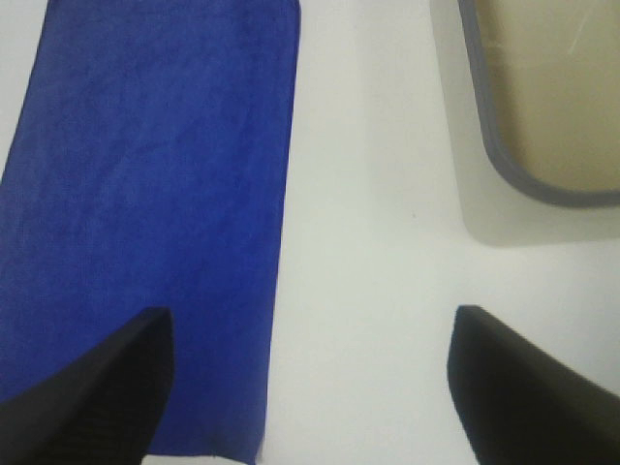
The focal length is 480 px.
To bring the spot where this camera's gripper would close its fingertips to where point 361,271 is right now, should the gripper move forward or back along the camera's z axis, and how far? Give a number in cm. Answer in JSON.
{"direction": "forward", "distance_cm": 35.5}

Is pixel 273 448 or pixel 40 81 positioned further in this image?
pixel 40 81

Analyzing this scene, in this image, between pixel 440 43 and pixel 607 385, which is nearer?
pixel 607 385

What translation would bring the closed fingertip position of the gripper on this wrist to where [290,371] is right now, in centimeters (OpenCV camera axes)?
(-1.9, 11.6, 34.1)

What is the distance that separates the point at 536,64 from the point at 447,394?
0.336 meters

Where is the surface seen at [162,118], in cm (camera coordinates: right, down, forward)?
(-16.8, -11.1, 55.5)

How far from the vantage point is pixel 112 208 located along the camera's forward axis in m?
0.533

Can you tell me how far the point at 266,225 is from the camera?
50.4 centimetres

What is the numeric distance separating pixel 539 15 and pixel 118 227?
1.625 feet

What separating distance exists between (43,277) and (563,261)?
52.4 cm

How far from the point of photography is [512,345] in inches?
3.77

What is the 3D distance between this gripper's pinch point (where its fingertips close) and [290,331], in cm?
36.0

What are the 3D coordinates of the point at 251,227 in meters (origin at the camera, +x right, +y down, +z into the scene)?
(-0.061, 0.012, 0.505)

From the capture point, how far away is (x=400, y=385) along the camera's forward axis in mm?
443

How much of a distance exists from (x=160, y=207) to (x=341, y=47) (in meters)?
0.268

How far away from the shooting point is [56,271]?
0.522 m

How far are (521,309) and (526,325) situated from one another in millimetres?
14

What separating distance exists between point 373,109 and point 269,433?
0.339 m

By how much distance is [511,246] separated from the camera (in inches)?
18.10

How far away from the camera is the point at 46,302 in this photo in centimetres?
51.4

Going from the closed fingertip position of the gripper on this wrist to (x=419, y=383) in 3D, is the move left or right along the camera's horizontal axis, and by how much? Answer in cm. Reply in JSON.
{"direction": "right", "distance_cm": 9.9}

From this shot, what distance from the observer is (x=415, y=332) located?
45.3 cm

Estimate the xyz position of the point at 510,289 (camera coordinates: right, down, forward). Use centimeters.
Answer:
(18.5, 6.8, 45.1)

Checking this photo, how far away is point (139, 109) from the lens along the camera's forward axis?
0.562 meters
